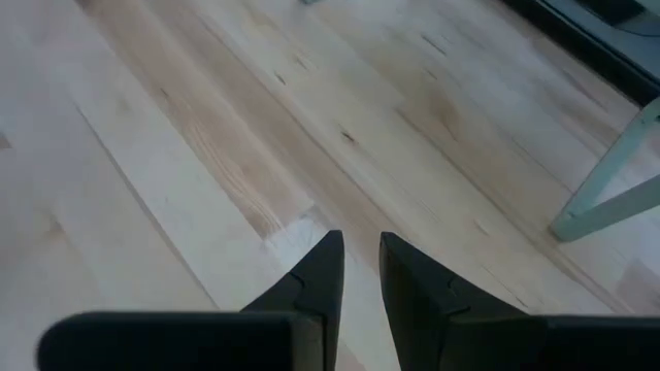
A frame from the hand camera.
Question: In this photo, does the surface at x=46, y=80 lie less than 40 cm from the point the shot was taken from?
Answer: yes

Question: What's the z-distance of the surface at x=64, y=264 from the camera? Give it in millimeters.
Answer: 187 mm

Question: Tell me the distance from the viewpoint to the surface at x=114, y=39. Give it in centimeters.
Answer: 26.9 cm

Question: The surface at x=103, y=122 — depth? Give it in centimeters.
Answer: 23.2 cm

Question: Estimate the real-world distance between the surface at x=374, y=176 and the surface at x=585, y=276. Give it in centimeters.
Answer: 16.7 cm

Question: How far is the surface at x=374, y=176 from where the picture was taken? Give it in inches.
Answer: 9.9 in

